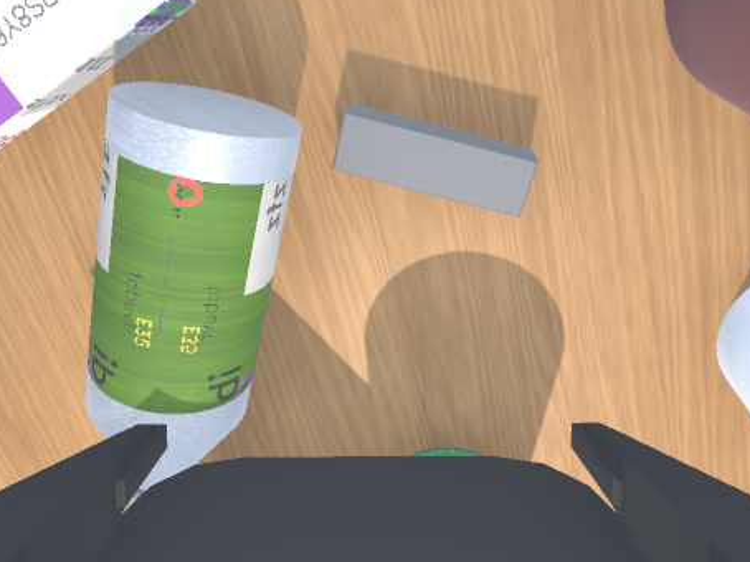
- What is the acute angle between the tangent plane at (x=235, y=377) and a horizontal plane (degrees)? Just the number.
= 64
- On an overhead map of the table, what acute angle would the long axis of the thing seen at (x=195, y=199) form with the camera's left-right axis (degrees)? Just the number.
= 76
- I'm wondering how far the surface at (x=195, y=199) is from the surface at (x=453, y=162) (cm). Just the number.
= 8.8
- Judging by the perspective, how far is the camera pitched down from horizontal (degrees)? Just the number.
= 65
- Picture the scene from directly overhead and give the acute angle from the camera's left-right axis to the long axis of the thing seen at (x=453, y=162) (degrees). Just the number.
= 13
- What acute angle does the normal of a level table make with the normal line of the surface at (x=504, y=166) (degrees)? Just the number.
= 0
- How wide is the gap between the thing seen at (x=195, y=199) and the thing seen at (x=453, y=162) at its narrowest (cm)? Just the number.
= 1.3
